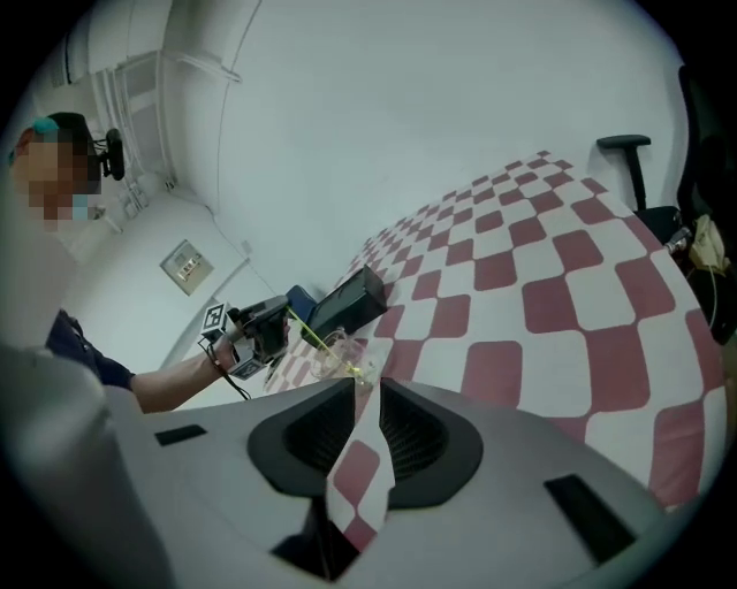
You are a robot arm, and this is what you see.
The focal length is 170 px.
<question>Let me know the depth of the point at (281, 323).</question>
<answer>13.9 inches.</answer>
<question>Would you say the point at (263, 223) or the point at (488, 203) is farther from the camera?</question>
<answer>The point at (263, 223).</answer>
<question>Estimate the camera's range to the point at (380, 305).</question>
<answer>15.7 inches.</answer>
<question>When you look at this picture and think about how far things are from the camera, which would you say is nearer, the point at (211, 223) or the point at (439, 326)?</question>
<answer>The point at (439, 326).</answer>
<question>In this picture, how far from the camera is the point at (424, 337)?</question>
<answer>10.9 inches.</answer>
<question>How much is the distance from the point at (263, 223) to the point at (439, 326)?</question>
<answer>68.8 inches.</answer>
